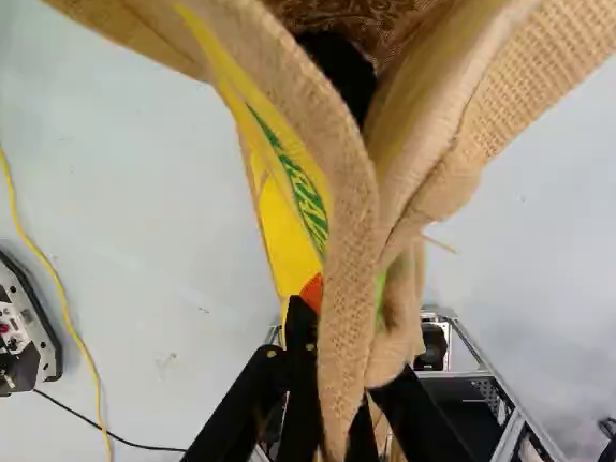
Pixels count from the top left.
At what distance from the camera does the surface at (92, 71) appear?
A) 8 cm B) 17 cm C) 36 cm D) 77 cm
D

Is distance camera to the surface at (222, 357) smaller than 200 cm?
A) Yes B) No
A

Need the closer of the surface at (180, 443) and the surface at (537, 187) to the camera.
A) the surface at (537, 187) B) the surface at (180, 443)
A

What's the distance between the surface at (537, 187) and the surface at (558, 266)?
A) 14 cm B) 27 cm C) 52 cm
B

